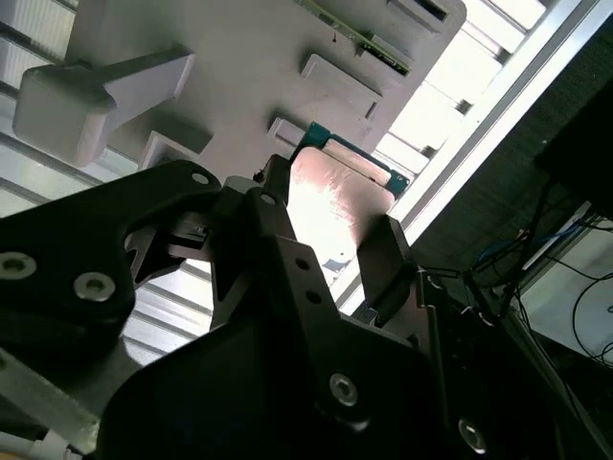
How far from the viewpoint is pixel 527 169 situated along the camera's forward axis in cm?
114.8

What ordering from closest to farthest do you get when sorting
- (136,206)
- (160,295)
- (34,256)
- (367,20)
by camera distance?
(34,256) < (136,206) < (367,20) < (160,295)

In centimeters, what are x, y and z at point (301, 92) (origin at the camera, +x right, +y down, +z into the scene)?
(-0.3, -9.3, 26.1)

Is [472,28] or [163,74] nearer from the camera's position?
[163,74]

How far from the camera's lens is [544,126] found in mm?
1080

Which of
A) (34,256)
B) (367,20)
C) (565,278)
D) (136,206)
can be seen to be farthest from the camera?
(565,278)

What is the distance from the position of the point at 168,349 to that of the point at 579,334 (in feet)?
4.814

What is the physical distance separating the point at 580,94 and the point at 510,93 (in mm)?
1023

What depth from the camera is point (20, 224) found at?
0.069 m

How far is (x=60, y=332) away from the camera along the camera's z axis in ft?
0.196

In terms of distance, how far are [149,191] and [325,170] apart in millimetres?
68

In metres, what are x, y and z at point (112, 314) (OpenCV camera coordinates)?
(-0.032, 0.015, 0.063)

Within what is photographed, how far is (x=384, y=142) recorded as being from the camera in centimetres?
28.5

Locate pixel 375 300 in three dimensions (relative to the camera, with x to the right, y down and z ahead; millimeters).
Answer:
(25, 26, 136)

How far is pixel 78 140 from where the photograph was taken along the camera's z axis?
0.459ft

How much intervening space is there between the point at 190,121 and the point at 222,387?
244mm

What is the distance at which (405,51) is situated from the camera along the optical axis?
0.246 m

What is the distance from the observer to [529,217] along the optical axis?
1231 millimetres

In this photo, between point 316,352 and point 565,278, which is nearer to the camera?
point 316,352

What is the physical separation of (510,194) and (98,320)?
4.346 ft

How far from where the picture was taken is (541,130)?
42.79 inches

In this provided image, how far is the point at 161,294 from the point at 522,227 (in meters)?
1.238
